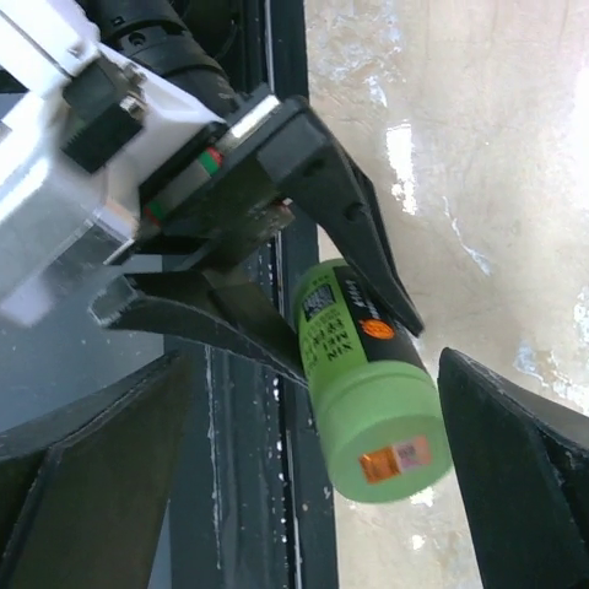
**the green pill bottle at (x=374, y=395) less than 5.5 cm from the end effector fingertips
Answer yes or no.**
Yes

